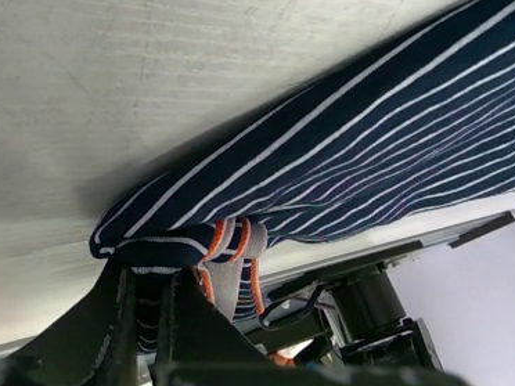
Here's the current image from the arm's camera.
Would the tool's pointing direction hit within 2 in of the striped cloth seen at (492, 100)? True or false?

false

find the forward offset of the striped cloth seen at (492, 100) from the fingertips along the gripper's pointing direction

1.4 cm

